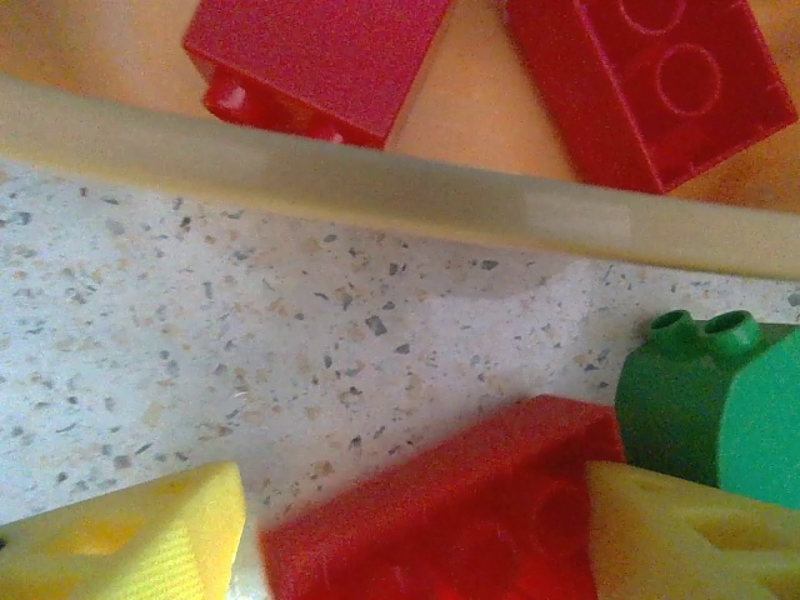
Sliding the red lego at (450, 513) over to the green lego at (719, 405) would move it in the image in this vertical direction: up.
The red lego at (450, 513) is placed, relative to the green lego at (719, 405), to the left in this shot.
